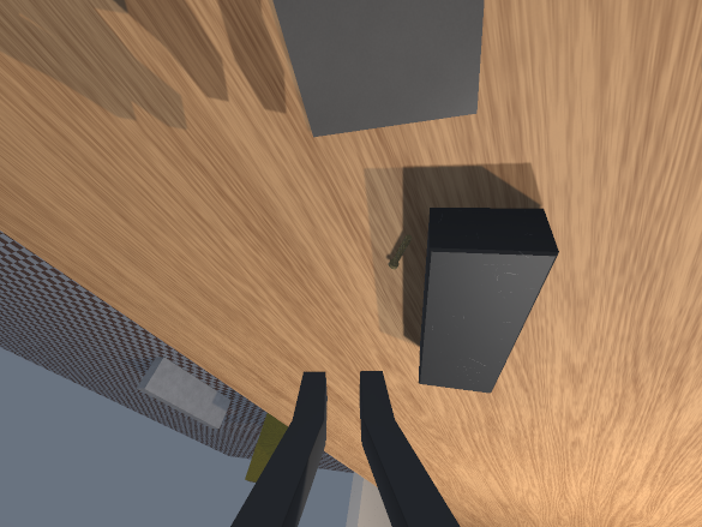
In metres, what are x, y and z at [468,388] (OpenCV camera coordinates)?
(0.086, 0.092, 0.241)

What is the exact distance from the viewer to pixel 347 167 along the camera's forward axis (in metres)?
0.161

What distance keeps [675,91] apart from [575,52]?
0.127 feet

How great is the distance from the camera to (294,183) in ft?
0.568

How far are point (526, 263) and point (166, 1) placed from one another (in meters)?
0.180

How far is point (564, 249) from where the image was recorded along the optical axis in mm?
175

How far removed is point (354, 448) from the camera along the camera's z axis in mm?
557

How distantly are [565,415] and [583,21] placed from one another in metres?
0.334

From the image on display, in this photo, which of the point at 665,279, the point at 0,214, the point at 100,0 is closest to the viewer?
the point at 100,0

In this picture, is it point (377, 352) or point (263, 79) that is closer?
point (263, 79)

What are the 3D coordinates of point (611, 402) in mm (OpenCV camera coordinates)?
(222, 119, 283)

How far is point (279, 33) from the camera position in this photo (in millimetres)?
124

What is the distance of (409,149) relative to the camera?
0.149 meters

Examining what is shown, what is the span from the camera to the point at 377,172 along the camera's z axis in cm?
16.0

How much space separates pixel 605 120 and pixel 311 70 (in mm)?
115

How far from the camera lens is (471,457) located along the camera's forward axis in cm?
47.2

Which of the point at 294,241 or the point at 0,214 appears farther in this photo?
the point at 0,214
